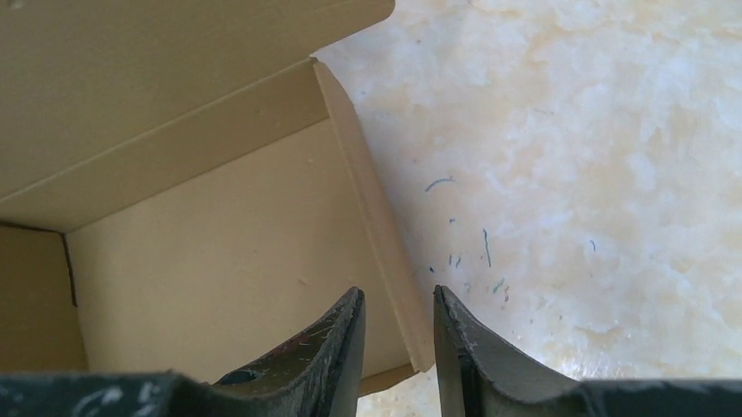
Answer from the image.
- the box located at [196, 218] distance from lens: 31 cm.
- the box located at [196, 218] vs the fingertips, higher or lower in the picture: Higher.
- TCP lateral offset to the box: 15 cm to the left.
